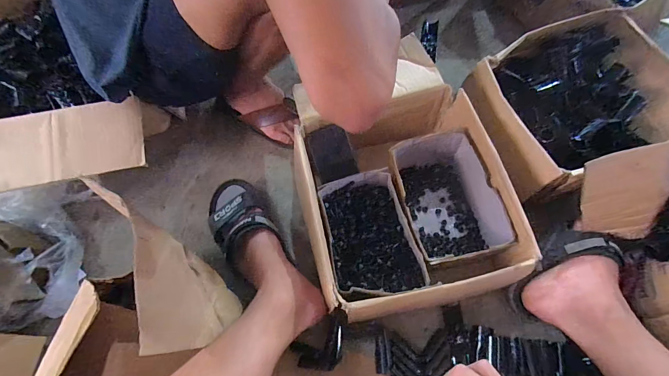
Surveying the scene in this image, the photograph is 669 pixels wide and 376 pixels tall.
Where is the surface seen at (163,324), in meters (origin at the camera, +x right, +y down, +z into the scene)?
(-0.189, 0.151, 0.372)

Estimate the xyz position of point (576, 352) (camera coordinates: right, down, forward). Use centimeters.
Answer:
(35.0, 23.8, 49.6)

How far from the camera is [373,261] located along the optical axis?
540mm

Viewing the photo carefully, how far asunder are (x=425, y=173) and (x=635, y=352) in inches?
14.72

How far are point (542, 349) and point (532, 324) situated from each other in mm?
88

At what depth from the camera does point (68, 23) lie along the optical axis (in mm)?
483

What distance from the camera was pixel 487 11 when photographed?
0.879 m

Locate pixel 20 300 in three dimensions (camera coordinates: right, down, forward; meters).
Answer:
(-0.485, 0.173, 0.517)

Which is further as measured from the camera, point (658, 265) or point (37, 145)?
point (37, 145)

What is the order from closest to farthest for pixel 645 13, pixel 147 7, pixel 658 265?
1. pixel 147 7
2. pixel 658 265
3. pixel 645 13

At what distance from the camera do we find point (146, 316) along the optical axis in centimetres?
35.4

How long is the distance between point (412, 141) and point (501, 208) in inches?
7.53

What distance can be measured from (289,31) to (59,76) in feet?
1.982

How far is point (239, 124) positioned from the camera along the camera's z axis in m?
0.747

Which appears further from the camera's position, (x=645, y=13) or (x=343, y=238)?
(x=645, y=13)

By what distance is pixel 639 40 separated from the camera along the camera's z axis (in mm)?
649

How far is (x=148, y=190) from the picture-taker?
666mm

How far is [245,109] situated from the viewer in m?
0.717

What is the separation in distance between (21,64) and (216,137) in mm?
364

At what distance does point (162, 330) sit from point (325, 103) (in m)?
0.300

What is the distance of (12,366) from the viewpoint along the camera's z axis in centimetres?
50.9

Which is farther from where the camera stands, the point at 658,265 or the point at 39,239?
the point at 39,239

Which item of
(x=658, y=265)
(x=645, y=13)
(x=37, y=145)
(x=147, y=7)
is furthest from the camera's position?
(x=645, y=13)
